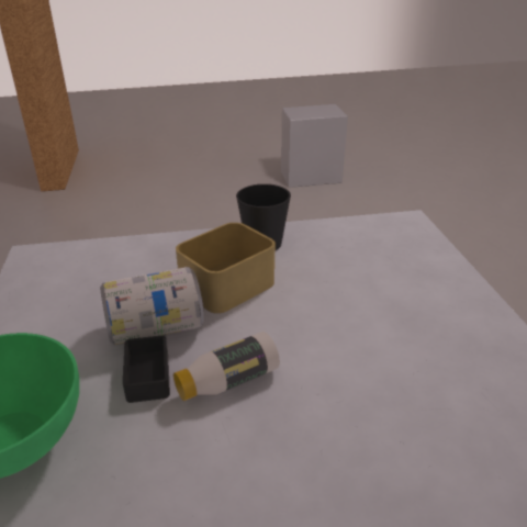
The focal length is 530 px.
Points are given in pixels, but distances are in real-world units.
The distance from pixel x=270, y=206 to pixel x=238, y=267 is 12.4 centimeters.
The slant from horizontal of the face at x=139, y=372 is 0°.
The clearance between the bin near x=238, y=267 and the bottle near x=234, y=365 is 8.8 centimeters.
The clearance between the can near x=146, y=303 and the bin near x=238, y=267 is 0.6 centimeters.
